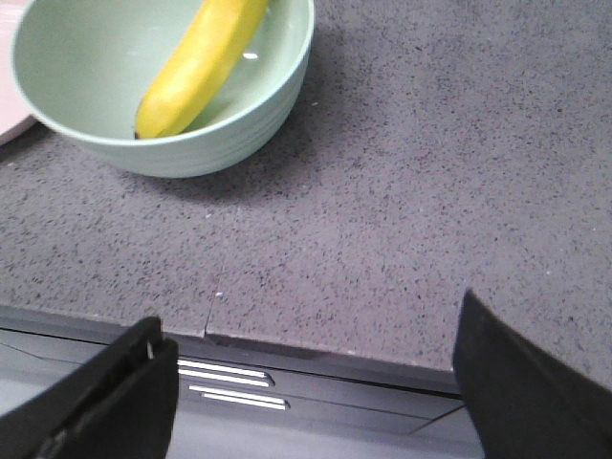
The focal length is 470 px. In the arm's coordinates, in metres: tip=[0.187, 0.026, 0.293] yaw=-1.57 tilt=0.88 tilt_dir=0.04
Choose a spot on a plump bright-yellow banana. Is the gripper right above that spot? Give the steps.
Plump bright-yellow banana: pixel (224, 26)
Going straight down, the gripper lands at: (334, 428)
Offset right in the picture ≈ -0.062 m
Offset up in the picture ≈ 0.250 m
Picture right, in the arm's axes = (cos(yaw), sin(yaw)) = (cos(-1.57), sin(-1.57)) = (0.001, -1.000)
Picture up, in the arm's axes = (-sin(yaw), cos(yaw)) = (1.000, 0.001)
Move = offset right × picture right + offset up × picture up = -0.062 × (0.001, -1.000) + 0.250 × (1.000, 0.001) = (0.250, 0.062) m
Target = tip + move = (0.187, 0.026) + (0.250, 0.062) = (0.437, 0.088) m
Distance to move = √(0.250² + 0.062²) = 0.258 m
Lined up (within 0.02 m)? 0.258 ≥ 0.02, so no
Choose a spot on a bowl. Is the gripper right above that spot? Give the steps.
Bowl: pixel (88, 56)
Going straight down, the gripper lands at: (334, 428)
Offset right in the picture ≈ -0.172 m
Offset up in the picture ≈ 0.257 m
Picture right, in the arm's axes = (cos(yaw), sin(yaw)) = (cos(-1.57), sin(-1.57)) = (0.001, -1.000)
Picture up, in the arm's axes = (-sin(yaw), cos(yaw)) = (1.000, 0.001)
Move = offset right × picture right + offset up × picture up = -0.172 × (0.001, -1.000) + 0.257 × (1.000, 0.001) = (0.257, 0.172) m
Target = tip + move = (0.187, 0.026) + (0.257, 0.172) = (0.444, 0.198) m
Distance to move = √(0.257² + 0.172²) = 0.309 m
Lined up (within 0.02 m)? 0.309 ≥ 0.02, so no
